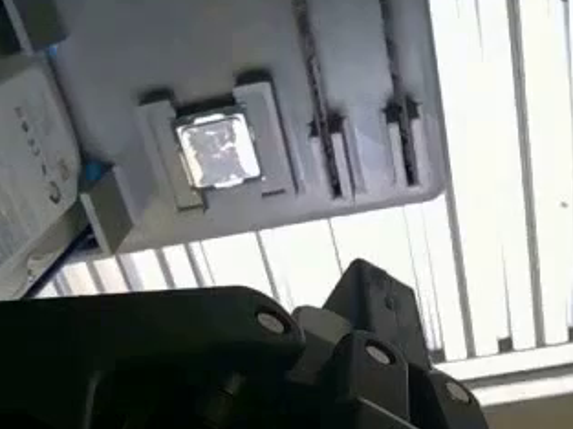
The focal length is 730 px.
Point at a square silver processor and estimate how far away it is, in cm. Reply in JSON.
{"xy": [216, 143], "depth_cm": 33.7}
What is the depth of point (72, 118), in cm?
34.2
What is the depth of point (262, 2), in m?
0.32
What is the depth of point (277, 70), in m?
0.33
